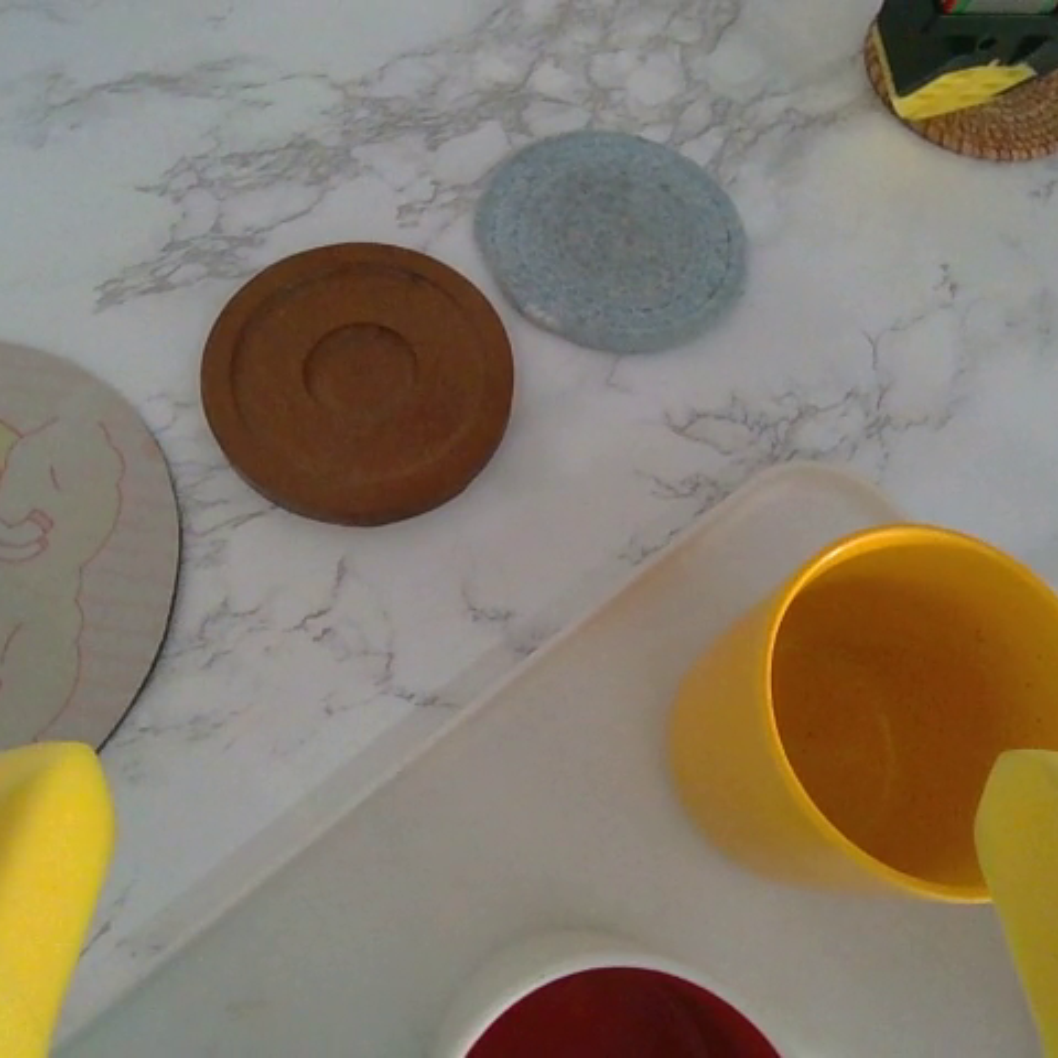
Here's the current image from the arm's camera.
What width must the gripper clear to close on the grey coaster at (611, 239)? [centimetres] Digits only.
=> 11.1
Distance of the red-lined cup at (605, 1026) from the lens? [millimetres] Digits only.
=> 235
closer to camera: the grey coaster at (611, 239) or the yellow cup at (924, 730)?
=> yellow cup
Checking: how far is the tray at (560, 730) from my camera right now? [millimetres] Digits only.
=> 270
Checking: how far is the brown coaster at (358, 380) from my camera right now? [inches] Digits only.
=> 12.0
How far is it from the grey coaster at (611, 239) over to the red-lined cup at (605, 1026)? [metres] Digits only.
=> 0.273
